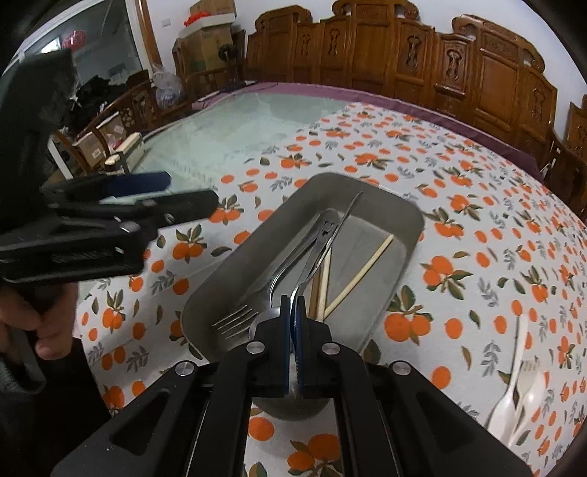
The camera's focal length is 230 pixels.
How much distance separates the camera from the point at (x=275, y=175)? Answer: The point at (x=275, y=175) sits about 327 millimeters away.
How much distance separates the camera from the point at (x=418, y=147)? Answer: The point at (x=418, y=147) sits about 354 millimeters away.
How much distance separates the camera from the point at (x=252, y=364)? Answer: The point at (x=252, y=364) sits about 71 millimeters away.
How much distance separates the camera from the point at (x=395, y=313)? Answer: The point at (x=395, y=313) sits about 182 millimeters away.
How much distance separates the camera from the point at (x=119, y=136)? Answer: The point at (x=119, y=136) sits about 947 millimeters away.
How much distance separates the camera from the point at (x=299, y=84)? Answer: The point at (x=299, y=84) sits about 1185 millimeters away.
